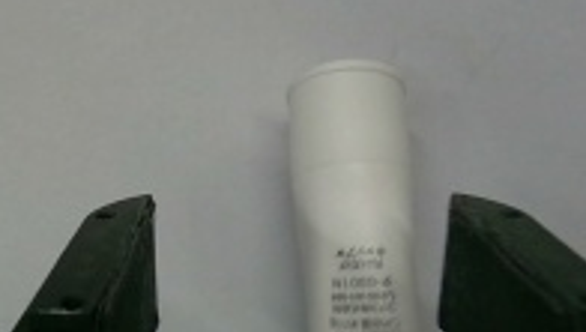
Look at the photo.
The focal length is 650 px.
The camera sees the white squeeze tube near (360, 324) at a depth of 11 cm.
Of point (411, 46) and point (351, 315), the more distant from the viewpoint is point (411, 46).
The distance of the white squeeze tube near (360, 324) from point (387, 103) is about 4 cm.
